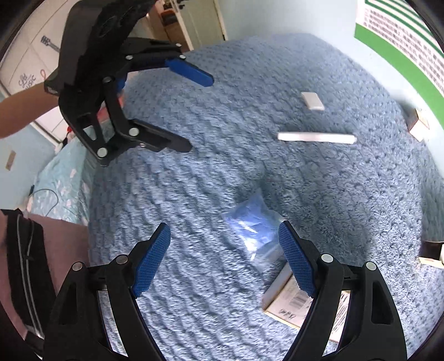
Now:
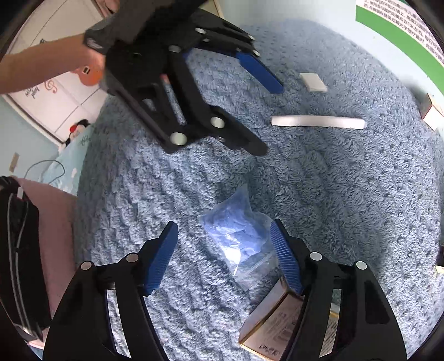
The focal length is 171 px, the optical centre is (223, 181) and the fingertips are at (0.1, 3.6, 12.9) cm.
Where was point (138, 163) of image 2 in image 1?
[159, 168]
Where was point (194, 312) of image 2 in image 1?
[216, 295]
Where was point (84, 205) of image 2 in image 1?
[99, 206]
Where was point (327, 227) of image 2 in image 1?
[322, 222]
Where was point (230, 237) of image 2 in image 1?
[250, 229]
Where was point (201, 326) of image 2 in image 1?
[223, 308]
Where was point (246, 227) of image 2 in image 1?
[262, 221]
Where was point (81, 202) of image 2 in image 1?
[96, 204]
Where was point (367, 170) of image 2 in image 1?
[355, 177]
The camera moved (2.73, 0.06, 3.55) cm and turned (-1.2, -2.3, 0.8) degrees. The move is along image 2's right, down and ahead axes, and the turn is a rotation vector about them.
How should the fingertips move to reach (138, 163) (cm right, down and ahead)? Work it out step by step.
Match in image 1: (159, 168)
Lens distortion: too large to triangulate
Depth ~ 20.2 cm
Right of the camera ~ -11.1 cm
Down from the camera ~ -2.4 cm
Offset = (right, down, depth) - fingertips = (-11.1, -2.4, 20.2) - (0.1, 3.6, 12.9) = (-11.2, -6.0, 7.3) cm
If I closed now, would that point be between the fingertips? no
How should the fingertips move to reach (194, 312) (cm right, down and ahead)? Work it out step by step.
Match in image 1: (216, 295)
Lens distortion: too large to triangulate
Depth ~ 11.9 cm
Right of the camera ~ -2.6 cm
Down from the camera ~ 11.8 cm
Offset = (right, down, depth) - fingertips = (-2.6, 11.8, 11.9) - (0.1, 3.6, 12.9) = (-2.7, 8.2, -1.0) cm
If I closed now, would that point be between the fingertips? no
